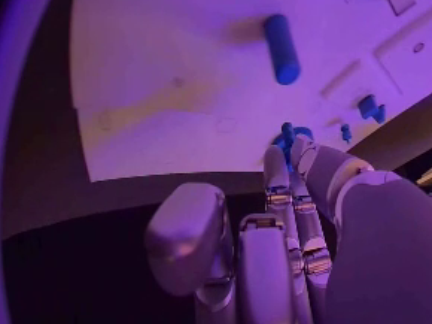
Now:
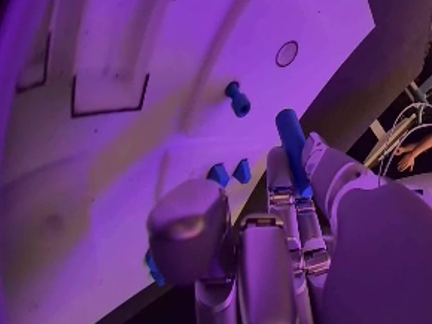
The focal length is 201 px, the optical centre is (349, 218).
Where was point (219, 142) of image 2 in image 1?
[385, 79]
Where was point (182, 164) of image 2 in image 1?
[358, 76]
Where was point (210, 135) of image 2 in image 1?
[386, 68]
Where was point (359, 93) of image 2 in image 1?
out of view
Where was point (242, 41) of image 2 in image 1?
out of view
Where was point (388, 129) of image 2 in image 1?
out of view
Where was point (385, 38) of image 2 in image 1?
out of view
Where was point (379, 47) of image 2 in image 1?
out of view
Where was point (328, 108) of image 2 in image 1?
out of view
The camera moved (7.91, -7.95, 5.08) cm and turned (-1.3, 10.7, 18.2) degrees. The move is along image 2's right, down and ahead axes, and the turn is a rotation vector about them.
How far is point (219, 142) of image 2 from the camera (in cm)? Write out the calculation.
Match in image 1: (385, 79)
Lens distortion: too large to triangulate
Depth ~ 15.9 cm
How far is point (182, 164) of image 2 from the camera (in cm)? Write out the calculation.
Match in image 1: (358, 76)
Lens distortion: too large to triangulate
Depth ~ 13.6 cm
